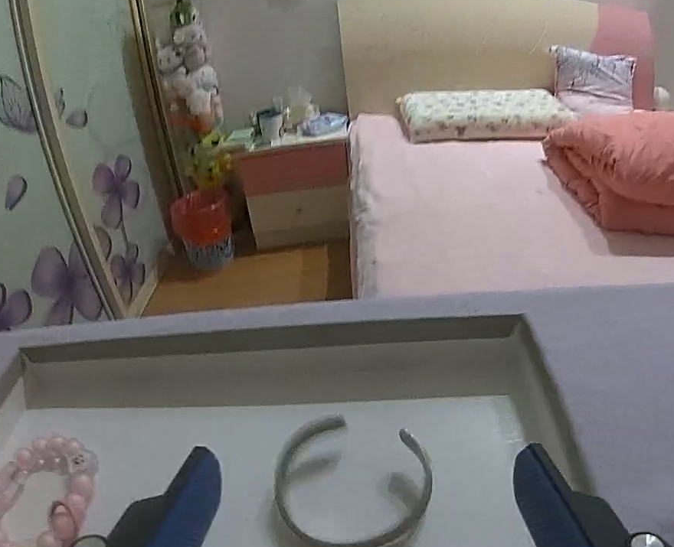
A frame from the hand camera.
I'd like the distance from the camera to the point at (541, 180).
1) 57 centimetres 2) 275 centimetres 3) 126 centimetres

3

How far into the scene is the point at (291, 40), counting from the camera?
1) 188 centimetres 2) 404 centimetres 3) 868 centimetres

1

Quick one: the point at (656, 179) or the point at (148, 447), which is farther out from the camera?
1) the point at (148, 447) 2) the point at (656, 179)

2

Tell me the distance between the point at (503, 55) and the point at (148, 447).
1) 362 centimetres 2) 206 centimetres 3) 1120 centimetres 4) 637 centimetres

2

